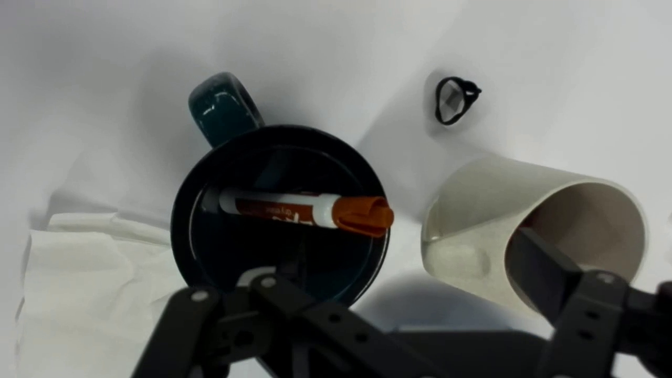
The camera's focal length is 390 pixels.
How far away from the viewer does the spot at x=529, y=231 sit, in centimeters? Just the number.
14.8
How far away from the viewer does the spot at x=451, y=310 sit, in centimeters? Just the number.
31.6
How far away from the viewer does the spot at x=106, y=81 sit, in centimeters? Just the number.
24.0
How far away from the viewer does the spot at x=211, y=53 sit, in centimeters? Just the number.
24.5
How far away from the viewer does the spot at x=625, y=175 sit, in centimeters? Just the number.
31.1
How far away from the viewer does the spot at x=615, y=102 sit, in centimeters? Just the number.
29.5
